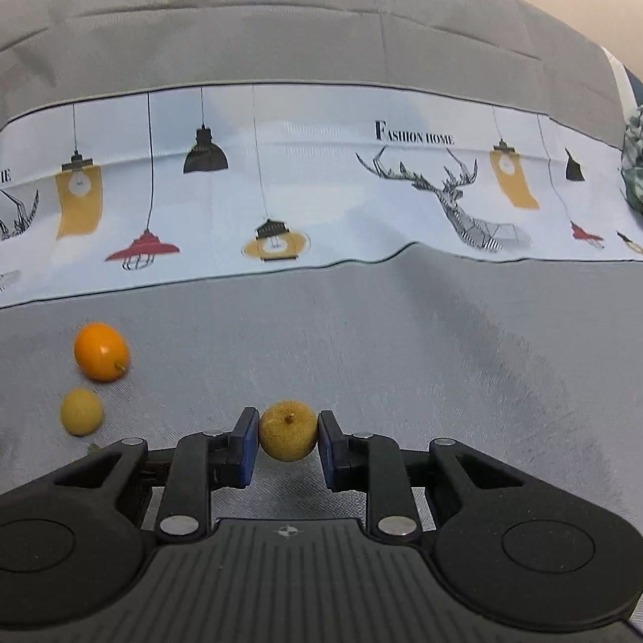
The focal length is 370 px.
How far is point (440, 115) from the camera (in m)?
0.448
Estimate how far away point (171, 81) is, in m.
0.370
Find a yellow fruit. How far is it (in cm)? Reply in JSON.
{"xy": [288, 438], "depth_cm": 12.6}
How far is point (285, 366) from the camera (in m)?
0.224
